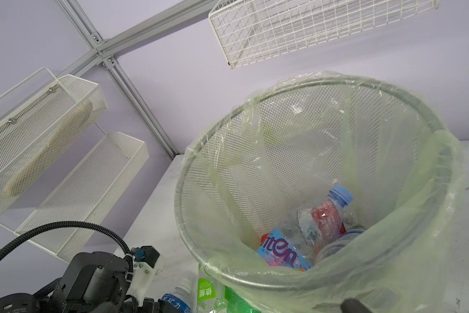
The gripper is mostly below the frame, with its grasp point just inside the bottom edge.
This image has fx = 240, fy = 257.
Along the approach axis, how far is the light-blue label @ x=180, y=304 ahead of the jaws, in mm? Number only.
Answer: 247
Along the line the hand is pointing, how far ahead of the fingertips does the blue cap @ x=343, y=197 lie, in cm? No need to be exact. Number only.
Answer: 24
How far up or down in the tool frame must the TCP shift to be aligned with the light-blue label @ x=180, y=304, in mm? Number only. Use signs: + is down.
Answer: 328
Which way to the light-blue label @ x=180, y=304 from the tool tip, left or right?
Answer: left
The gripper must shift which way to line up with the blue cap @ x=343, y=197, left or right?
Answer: right
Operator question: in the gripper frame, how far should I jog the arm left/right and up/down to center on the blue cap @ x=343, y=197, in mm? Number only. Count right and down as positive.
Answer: (177, 94)
